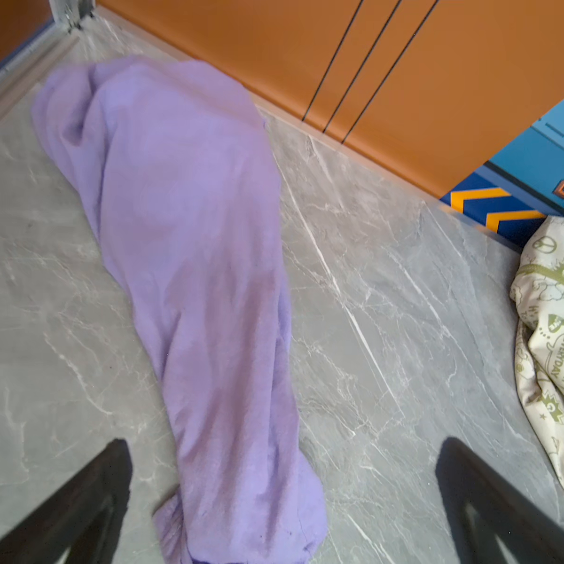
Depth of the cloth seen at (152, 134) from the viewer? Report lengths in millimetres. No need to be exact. 318
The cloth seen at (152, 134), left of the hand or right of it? left
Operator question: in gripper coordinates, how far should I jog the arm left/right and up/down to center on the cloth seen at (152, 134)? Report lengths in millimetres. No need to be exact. left: 131 / up: 65
